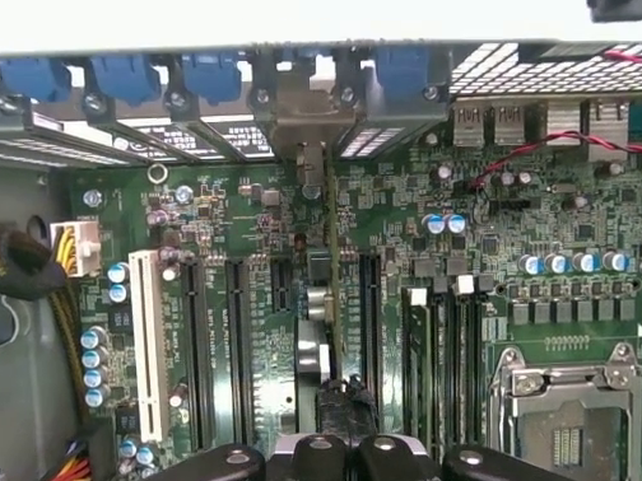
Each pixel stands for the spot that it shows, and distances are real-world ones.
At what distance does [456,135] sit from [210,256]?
0.122 metres

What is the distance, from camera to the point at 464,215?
0.235 meters

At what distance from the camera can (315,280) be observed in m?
0.181

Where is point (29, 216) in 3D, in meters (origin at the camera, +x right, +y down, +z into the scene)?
(-0.120, -0.010, 0.206)

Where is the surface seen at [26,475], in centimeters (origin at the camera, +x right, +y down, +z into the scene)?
(-11.7, 9.4, 19.5)

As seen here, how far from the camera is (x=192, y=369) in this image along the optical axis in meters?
0.234

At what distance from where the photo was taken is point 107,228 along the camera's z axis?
0.229m

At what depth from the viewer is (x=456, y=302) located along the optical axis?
23.4 centimetres

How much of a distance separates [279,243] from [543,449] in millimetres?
163

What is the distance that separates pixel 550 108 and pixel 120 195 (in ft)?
0.623

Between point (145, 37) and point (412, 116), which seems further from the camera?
point (412, 116)

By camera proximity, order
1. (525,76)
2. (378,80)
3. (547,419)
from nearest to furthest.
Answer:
(378,80)
(525,76)
(547,419)

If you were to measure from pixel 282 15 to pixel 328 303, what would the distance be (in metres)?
0.110

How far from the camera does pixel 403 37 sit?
0.080 m

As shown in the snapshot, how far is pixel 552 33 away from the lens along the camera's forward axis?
0.269ft

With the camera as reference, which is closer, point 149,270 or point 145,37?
point 145,37

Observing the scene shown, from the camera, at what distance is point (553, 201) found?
0.236 metres

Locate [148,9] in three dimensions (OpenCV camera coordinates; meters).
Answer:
(-0.027, -0.036, 0.078)

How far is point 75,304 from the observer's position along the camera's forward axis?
0.751 ft

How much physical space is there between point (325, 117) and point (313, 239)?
112 millimetres

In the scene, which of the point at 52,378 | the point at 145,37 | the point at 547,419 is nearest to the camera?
the point at 145,37

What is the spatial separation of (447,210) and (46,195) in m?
0.180

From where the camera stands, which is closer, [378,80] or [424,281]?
[378,80]
